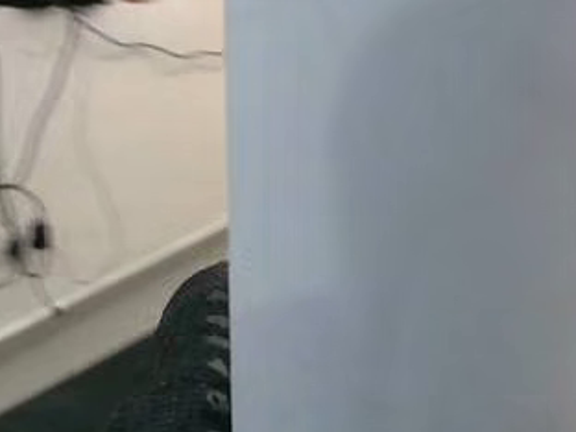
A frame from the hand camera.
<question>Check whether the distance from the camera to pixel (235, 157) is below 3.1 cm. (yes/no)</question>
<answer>No.</answer>
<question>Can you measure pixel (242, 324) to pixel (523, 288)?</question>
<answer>Approximately 2.2 cm.</answer>
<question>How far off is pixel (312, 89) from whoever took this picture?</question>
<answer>Approximately 6.1 cm.</answer>
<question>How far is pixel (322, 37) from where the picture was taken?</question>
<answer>Approximately 6.1 cm.</answer>
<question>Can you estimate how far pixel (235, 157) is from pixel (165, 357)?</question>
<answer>Approximately 2.1 cm.</answer>
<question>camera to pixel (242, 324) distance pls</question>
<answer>Approximately 6.0 cm.</answer>
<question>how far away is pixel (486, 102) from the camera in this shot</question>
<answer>Approximately 5.8 cm.</answer>
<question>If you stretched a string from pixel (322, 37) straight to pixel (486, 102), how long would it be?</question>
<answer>Approximately 1.4 cm.</answer>
